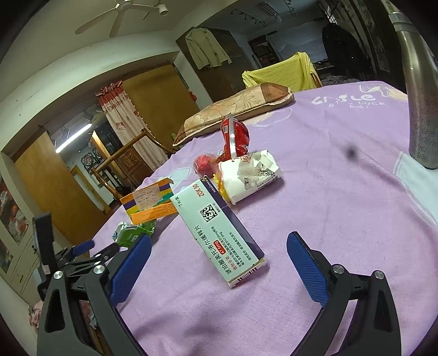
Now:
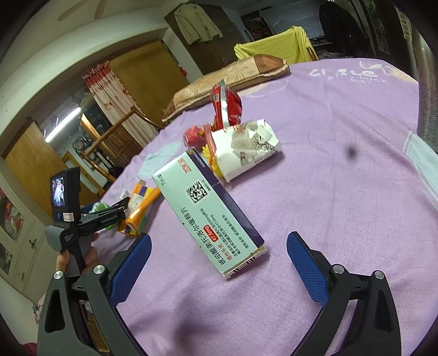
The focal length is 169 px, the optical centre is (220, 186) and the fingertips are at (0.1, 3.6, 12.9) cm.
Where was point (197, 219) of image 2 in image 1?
[208, 235]
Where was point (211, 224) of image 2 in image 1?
[220, 240]
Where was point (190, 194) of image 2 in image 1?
[203, 214]
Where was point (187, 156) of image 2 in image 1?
[200, 183]
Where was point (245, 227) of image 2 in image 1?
[248, 243]
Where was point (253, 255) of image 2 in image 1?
[255, 266]
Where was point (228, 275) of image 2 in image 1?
[233, 283]
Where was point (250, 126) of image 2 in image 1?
[255, 157]
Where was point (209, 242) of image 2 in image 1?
[218, 254]
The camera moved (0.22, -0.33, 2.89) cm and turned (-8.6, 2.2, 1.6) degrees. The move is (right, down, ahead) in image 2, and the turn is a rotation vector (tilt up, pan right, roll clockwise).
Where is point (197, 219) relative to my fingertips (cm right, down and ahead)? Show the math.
Match in image 1: (208, 235)
Lens distortion: small
Corrected for the turn = (208, 235) rotated by (8.6, -2.2, -1.6) degrees = (203, 209)
Disparity in y = 209 - 219 = -10 px
Pixels from centre = 209 - 186 = 23 px
Depth = (focal length * move down - pixels from centre * move ahead) / disparity = (169 * (-0.33) - 23 * 2.89) / (-10) = (-55.77 - 66.47) / (-10) = -122.24 / (-10) = 12.2 cm
Right of the camera = (x - centre x) * depth / focal length = (197 - 220) * 12.2 / 169 = -1.7 cm
Down from the camera = (y - centre y) * depth / focal length = (219 - 186) * 12.2 / 169 = 2.4 cm
Offset = (right, down, depth) - fingertips = (-1.7, 2.4, 12.2) - (0.1, 3.6, 12.9) = (-1.8, -1.2, -0.7) cm
Between the fingers? maybe
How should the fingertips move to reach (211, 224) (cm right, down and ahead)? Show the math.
Match in image 1: (220, 240)
Lens distortion: too large to triangulate
Depth by eye ≈ 12.8 cm
Right of the camera = (x - centre x) * depth / focal length = (211 - 220) * 12.8 / 169 = -0.7 cm
Down from the camera = (y - centre y) * depth / focal length = (224 - 186) * 12.8 / 169 = 2.9 cm
Offset = (right, down, depth) - fingertips = (-0.7, 2.9, 12.8) - (0.1, 3.6, 12.9) = (-0.8, -0.7, -0.1) cm
Between the fingers? yes
